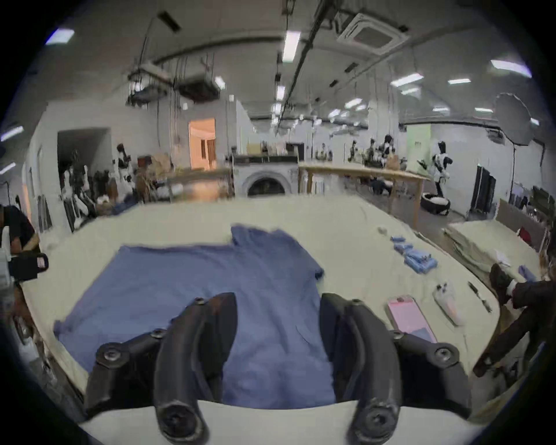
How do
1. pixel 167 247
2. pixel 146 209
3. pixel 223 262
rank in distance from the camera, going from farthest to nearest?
pixel 146 209, pixel 167 247, pixel 223 262

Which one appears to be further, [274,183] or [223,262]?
[274,183]

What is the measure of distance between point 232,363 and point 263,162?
1385mm

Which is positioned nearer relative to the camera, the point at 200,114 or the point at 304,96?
the point at 200,114

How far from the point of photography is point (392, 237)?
52.0 cm

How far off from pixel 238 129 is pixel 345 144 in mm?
4731

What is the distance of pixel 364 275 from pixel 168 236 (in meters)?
0.68

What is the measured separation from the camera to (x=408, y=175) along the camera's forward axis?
1430 millimetres

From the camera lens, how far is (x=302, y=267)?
380mm

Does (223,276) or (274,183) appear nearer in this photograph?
(223,276)

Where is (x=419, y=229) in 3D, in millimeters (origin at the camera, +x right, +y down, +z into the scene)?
(2037, 100, 1799)

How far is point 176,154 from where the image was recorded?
5.14 metres

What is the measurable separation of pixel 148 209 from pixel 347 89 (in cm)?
860.7

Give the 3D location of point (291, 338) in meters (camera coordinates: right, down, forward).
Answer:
(0.022, 0.188, 0.224)

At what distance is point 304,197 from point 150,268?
34.63 inches

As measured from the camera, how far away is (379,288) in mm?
317

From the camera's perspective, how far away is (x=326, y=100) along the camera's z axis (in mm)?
6784

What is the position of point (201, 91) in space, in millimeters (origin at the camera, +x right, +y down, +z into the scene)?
(-2428, -4180, 3758)

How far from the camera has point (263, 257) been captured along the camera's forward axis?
1.382 feet

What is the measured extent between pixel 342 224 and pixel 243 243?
0.40 m

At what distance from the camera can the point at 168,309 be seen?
0.26 m

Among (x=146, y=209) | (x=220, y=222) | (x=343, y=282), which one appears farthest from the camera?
(x=146, y=209)

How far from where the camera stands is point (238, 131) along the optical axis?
5.68 metres
